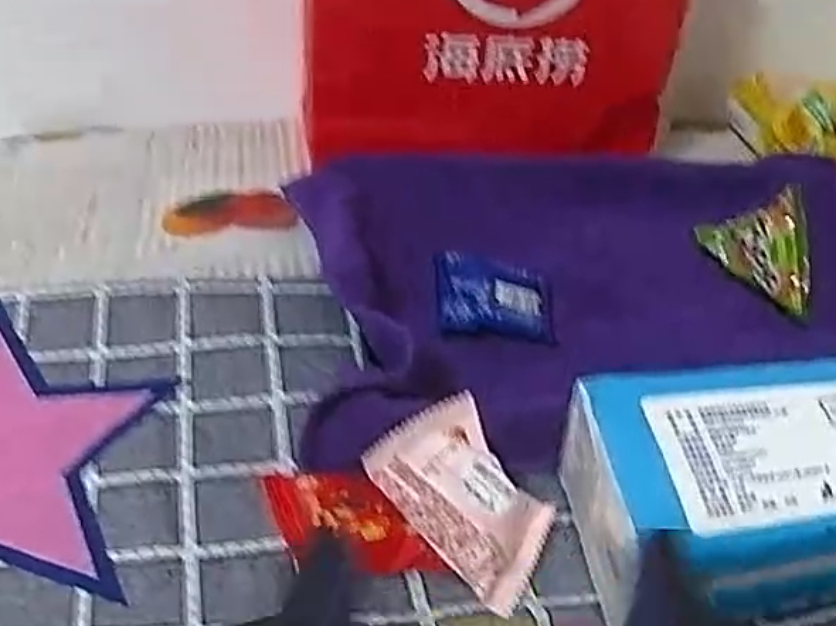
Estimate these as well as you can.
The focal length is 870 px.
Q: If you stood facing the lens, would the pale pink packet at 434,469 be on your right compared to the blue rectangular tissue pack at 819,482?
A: yes
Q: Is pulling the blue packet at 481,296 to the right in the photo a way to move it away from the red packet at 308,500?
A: yes
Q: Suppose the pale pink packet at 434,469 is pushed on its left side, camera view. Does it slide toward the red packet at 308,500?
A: no
